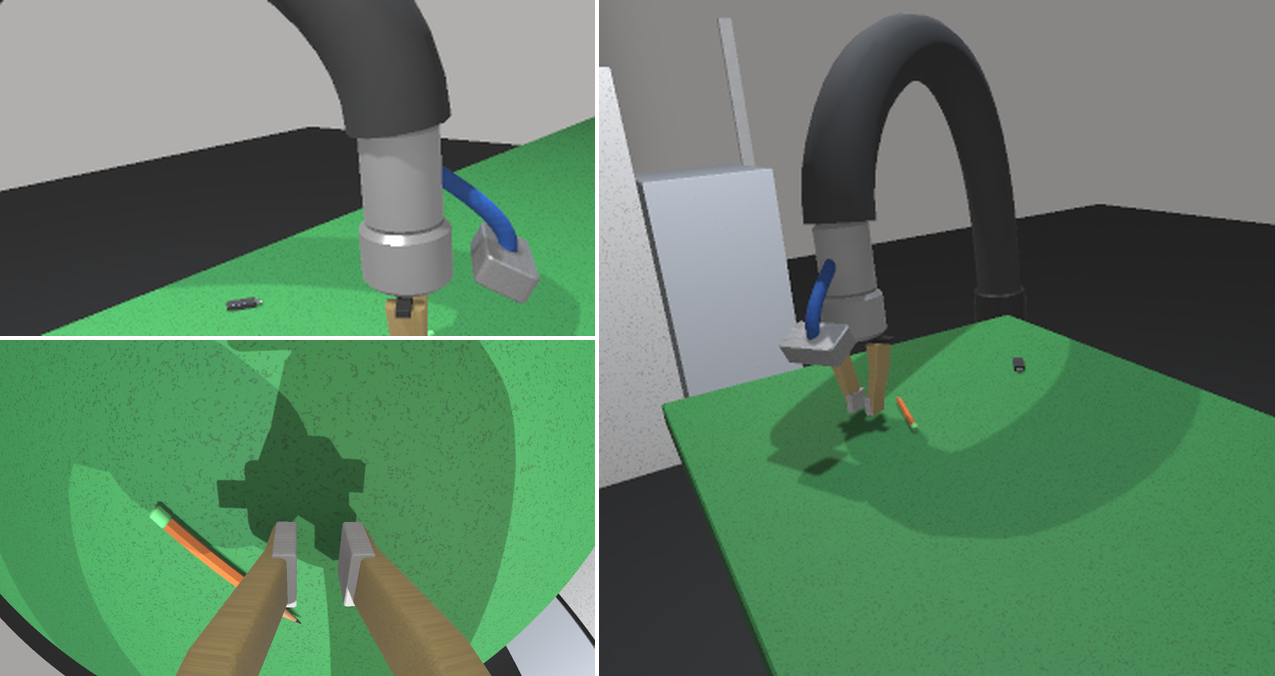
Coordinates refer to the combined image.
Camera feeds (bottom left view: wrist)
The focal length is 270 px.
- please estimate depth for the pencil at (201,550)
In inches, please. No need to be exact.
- 4 in
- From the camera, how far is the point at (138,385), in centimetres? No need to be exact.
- 9 cm
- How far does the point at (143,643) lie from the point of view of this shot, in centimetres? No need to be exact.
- 17 cm
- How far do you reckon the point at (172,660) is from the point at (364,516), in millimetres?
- 185 mm
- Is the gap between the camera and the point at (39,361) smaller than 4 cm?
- No
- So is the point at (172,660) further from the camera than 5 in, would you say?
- Yes
